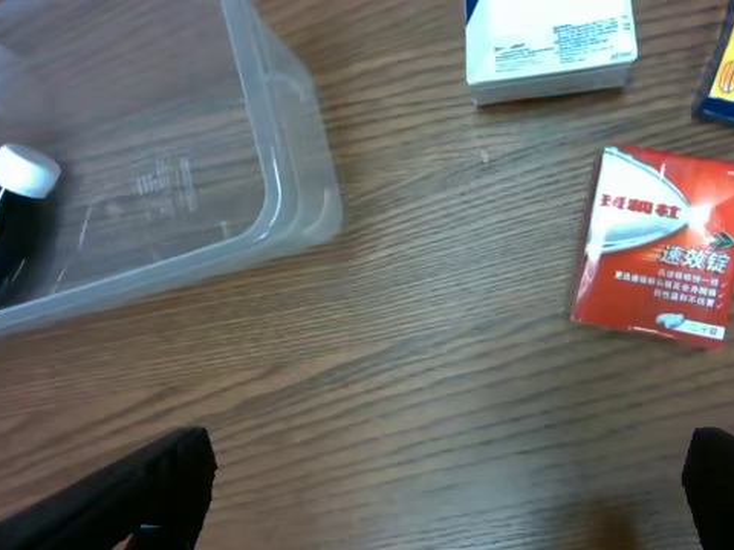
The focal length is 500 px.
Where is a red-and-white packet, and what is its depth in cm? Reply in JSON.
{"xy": [672, 199], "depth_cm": 23.4}
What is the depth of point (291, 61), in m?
0.278
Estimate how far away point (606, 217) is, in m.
0.239
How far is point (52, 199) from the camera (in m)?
0.326
